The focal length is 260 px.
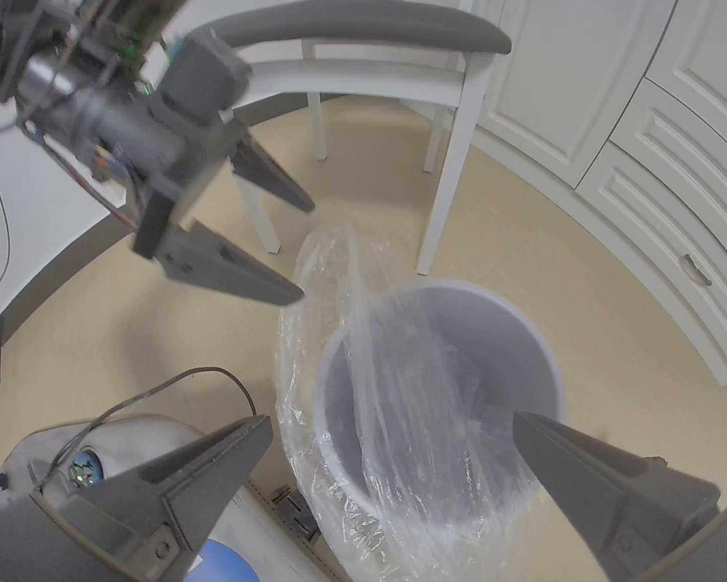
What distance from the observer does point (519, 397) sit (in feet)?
0.809

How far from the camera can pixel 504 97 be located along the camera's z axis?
59.8cm

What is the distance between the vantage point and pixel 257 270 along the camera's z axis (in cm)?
12.6

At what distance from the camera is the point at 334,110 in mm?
949

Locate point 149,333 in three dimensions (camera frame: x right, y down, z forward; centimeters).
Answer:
(-47.5, 9.3, 49.2)

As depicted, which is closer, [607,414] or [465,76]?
[465,76]

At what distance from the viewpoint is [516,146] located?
665 mm

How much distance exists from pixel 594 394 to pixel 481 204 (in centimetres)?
54.0

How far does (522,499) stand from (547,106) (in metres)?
0.833

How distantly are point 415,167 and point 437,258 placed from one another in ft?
1.130

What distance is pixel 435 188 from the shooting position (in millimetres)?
690

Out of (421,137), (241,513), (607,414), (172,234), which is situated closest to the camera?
(172,234)

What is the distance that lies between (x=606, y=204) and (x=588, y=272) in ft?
0.654

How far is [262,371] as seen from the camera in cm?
45.3

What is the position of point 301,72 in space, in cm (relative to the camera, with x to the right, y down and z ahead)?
(-7.5, -24.4, 24.3)

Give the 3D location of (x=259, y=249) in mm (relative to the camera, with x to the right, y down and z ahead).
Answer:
(-241, -95, 590)

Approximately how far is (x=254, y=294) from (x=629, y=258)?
900 mm

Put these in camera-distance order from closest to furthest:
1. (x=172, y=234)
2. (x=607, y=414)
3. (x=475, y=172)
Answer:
(x=172, y=234) < (x=607, y=414) < (x=475, y=172)

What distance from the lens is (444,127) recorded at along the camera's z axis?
85.7 centimetres

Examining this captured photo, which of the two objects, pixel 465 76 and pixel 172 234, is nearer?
pixel 172 234

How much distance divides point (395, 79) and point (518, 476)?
411 millimetres

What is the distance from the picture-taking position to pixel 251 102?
831 millimetres
